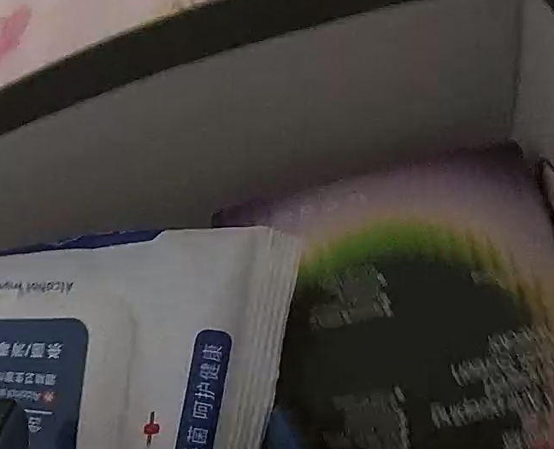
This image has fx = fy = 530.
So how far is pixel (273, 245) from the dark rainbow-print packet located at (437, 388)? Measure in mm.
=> About 56 mm
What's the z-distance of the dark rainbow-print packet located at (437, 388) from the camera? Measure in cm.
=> About 12.3 cm
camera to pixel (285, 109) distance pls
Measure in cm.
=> About 13.8 cm
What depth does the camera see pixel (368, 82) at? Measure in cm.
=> About 13.2 cm
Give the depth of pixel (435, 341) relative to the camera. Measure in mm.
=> About 128 mm
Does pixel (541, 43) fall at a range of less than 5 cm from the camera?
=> No
